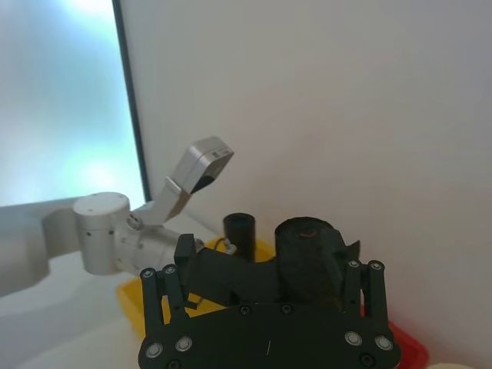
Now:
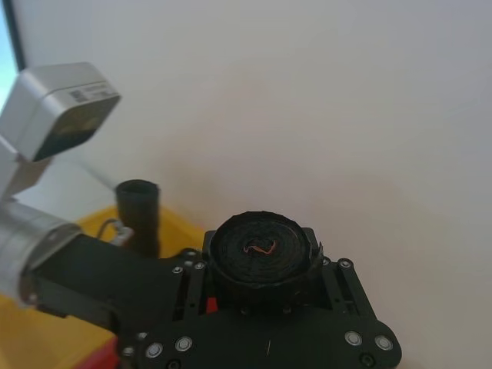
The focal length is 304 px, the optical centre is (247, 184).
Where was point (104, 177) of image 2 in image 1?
[202, 218]
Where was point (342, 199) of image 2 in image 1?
[402, 213]
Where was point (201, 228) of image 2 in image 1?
hidden
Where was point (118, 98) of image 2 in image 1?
[232, 153]
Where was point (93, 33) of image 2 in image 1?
[194, 109]
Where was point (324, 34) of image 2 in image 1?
[369, 90]
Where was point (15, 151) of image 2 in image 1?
[180, 189]
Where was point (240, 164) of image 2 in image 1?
[314, 195]
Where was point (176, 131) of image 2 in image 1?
[261, 175]
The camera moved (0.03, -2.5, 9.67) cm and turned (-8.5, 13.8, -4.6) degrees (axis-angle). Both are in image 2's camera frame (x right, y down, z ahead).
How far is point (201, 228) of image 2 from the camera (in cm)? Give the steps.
In image 1: hidden, so can't triangulate
Depth by eye ≈ 45.4 cm
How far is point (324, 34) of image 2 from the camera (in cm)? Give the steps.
In image 1: (369, 90)
Lens distortion: small
Corrected for the turn = (369, 90) rotated by (8.5, -13.8, 4.6) degrees = (303, 53)
Disparity in x = 303 − 324 = -21 px
Pixels from centre = 303 − 247 = 56 px
Depth = (focal length × move right − pixels from centre × move ahead) / disparity = (304 × 0.03 − 56 × 9.67) / (-21) = (9.12 − 541.52) / (-21) = -532.4 / (-21) = 25.4 cm
